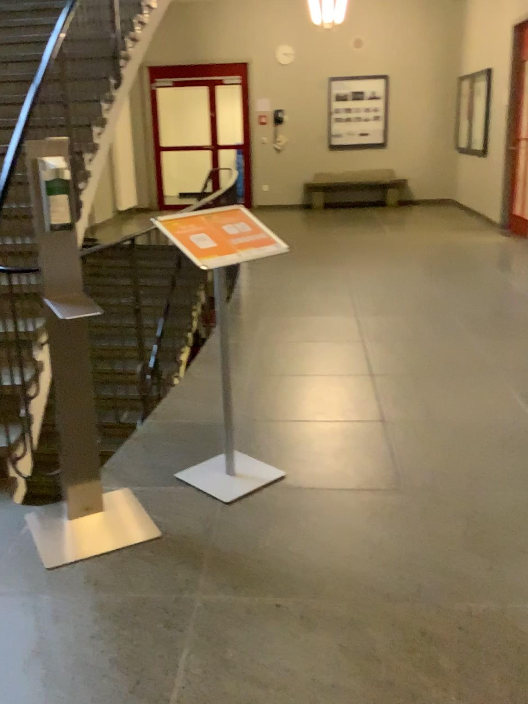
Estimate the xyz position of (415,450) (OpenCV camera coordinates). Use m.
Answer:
(0.66, 0.42, 3.15)

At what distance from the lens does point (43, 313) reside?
2.57 metres

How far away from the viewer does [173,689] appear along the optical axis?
72.6 inches

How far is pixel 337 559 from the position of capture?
238 cm

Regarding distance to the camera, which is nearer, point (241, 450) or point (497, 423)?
point (241, 450)

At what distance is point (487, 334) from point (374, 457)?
6.42 feet

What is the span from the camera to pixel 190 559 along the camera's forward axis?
93.9 inches

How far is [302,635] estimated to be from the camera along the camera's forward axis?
203 cm

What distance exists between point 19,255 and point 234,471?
1.22 meters

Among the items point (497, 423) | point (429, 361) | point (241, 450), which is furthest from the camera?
point (429, 361)

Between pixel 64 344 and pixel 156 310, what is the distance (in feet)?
4.13

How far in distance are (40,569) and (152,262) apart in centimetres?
173

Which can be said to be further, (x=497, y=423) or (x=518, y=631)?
(x=497, y=423)

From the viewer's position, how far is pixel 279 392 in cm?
383

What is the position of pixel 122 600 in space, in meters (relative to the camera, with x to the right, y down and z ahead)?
(-0.42, 0.74, 2.18)

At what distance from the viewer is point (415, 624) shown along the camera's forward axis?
2063 mm

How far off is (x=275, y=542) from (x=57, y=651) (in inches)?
31.6

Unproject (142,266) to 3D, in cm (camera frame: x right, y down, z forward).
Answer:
(-60, -42, 353)

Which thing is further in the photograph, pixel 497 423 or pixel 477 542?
pixel 497 423

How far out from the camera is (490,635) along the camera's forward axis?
202 centimetres

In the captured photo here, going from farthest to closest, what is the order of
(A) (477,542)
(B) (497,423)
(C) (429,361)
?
(C) (429,361), (B) (497,423), (A) (477,542)

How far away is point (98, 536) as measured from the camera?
251cm

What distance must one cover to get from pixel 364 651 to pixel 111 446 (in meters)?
1.51
